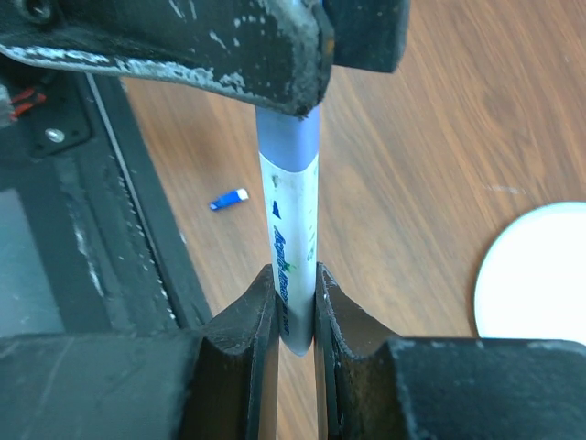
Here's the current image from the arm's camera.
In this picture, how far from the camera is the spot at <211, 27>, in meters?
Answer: 0.067 meters.
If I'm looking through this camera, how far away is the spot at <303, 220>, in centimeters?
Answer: 8.9 centimeters.
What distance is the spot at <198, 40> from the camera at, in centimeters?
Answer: 7.0 centimeters.
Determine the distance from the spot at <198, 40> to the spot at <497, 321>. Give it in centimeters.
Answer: 39.1 centimeters.
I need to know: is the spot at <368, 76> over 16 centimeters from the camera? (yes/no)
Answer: Yes.
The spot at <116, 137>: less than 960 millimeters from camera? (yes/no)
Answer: Yes.
